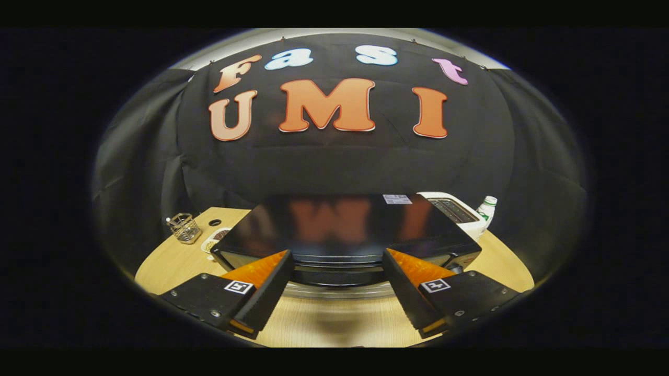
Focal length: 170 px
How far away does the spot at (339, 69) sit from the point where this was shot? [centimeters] It's roughly 61.7 centimeters from the lens.
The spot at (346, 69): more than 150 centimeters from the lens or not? No
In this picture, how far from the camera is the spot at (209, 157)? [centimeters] Approximately 87.3 centimeters.
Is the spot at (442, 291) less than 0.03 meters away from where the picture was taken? No
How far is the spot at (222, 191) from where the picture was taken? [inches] Looks like 37.6 inches.
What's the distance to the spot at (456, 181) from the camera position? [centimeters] Estimated at 76.6 centimeters.
